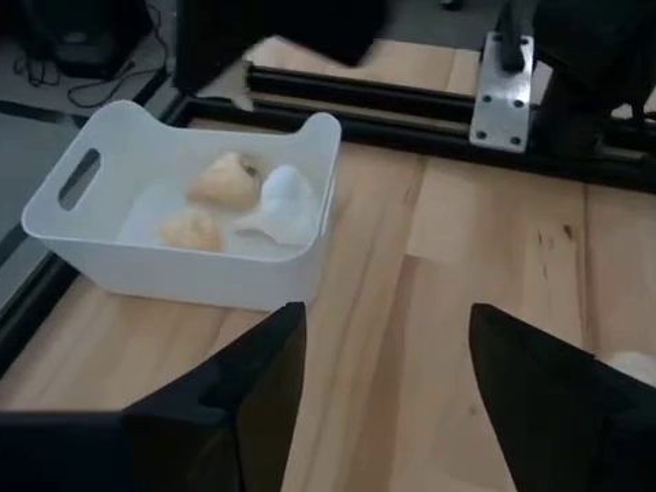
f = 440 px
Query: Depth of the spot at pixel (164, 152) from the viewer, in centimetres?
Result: The distance from the camera to the spot at pixel (164, 152) comes out to 38.9 centimetres.
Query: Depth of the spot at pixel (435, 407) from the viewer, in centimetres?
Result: The distance from the camera to the spot at pixel (435, 407) comes out to 27.9 centimetres.
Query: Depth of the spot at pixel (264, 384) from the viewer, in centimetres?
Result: The distance from the camera to the spot at pixel (264, 384) comes out to 7.1 centimetres.
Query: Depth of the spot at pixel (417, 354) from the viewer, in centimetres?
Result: The distance from the camera to the spot at pixel (417, 354) comes out to 30.1 centimetres.
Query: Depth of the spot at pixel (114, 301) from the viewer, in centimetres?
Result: The distance from the camera to the spot at pixel (114, 301) comes out to 34.7 centimetres.
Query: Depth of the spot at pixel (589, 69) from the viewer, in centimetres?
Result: The distance from the camera to the spot at pixel (589, 69) comes out to 29.5 centimetres.
